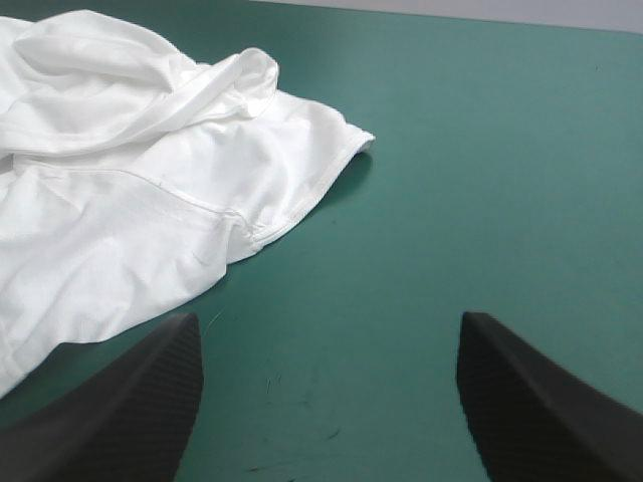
Query: How far must I push the gripper forward so the fingertips line up with the T-shirt at (132, 181)?
A. 0.40 metres B. 0.60 metres C. 0.26 metres D. 0.17 metres
Result: C
Query: Is the T-shirt at (132, 181) to the gripper's left or to its right?
A. right B. left
Result: B
